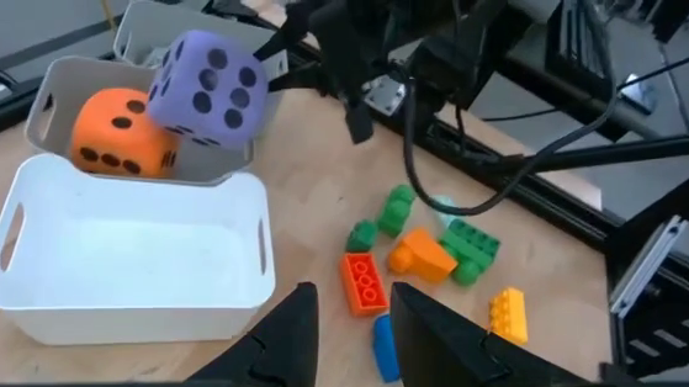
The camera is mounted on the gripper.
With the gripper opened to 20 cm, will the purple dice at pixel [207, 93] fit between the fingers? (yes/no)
Yes.

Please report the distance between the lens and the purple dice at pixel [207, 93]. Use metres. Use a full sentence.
The purple dice at pixel [207, 93] has a depth from the camera of 0.317 m.

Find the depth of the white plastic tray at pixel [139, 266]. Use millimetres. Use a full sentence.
The white plastic tray at pixel [139, 266] sits 368 mm from the camera.

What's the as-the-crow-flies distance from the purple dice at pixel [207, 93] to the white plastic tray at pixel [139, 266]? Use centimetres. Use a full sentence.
Measured point to point, the purple dice at pixel [207, 93] and the white plastic tray at pixel [139, 266] are 17.0 cm apart.

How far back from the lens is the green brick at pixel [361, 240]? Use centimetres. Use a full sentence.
The estimated depth of the green brick at pixel [361, 240] from the camera is 43.3 cm.

